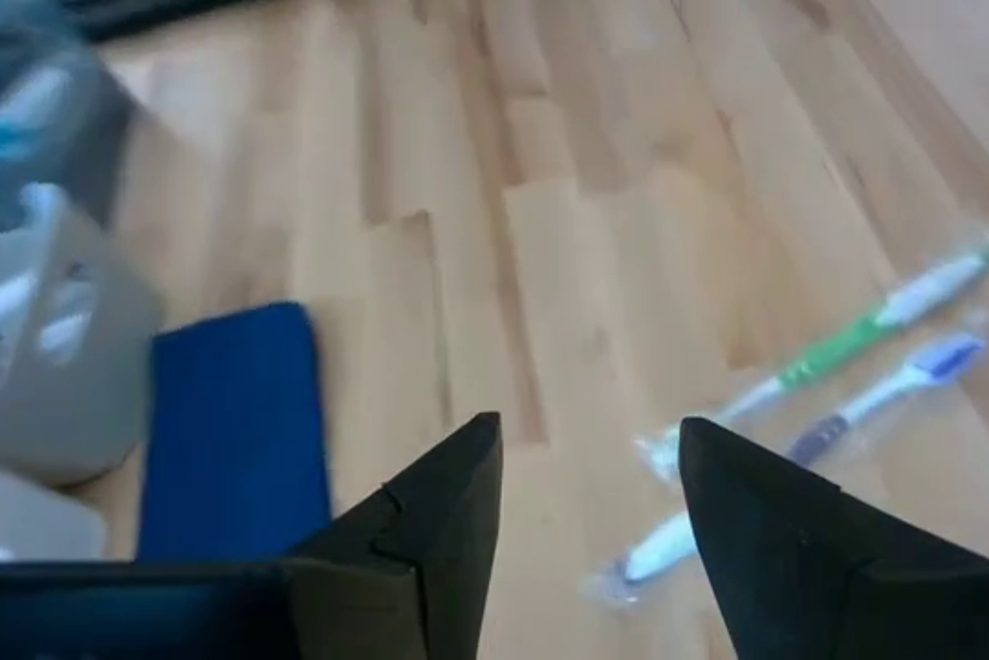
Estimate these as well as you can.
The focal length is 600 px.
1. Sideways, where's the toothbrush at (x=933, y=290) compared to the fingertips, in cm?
16.8 right
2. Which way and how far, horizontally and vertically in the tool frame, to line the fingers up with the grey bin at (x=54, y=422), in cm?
22.9 left and 7.2 down
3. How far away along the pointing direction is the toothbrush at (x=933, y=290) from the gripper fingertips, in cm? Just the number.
16.2
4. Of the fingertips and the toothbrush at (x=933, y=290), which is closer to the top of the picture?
The toothbrush at (x=933, y=290)
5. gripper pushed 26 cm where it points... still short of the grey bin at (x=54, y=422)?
No
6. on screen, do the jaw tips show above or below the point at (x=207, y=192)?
Below
